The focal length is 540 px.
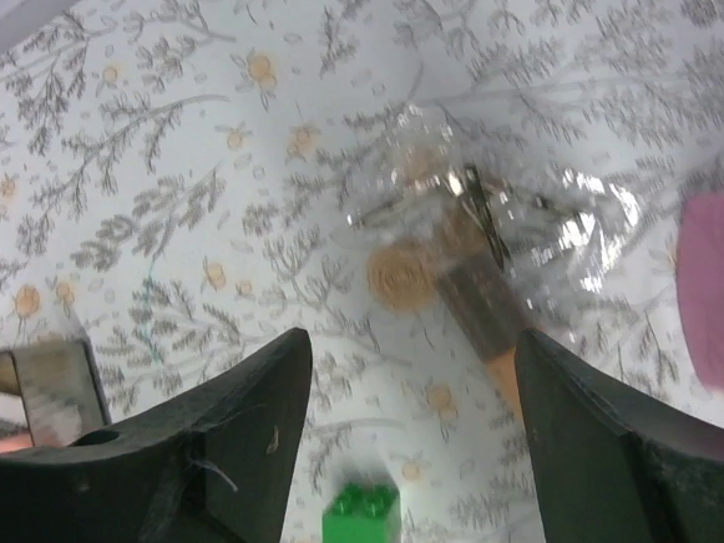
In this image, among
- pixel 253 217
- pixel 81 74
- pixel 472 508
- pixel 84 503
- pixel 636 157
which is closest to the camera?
pixel 84 503

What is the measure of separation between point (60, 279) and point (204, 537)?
0.998 ft

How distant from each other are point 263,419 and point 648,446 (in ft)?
0.227

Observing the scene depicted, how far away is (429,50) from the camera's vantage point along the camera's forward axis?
10.80 inches

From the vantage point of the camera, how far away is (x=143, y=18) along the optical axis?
0.320 m

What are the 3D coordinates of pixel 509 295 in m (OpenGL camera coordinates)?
(0.067, -0.011, -0.241)

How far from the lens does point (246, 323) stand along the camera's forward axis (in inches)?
11.98

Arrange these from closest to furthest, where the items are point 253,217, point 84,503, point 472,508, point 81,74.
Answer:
point 84,503
point 472,508
point 253,217
point 81,74

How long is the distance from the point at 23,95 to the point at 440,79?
0.253 m

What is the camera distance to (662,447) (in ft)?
0.211

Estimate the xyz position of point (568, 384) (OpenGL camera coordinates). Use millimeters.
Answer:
(38, -21, -96)

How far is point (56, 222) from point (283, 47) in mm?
171

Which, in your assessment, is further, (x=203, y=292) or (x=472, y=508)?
(x=203, y=292)

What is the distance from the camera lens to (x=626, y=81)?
0.812 feet

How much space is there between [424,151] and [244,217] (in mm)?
105

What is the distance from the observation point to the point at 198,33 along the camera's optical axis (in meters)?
0.310

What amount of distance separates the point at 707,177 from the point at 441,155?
12.7cm

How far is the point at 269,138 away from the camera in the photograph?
299 mm

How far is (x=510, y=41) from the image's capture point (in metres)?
0.263

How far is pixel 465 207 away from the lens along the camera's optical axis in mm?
270

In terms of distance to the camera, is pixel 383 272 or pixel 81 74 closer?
pixel 383 272

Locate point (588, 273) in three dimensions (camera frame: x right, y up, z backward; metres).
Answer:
(0.111, -0.001, -0.254)
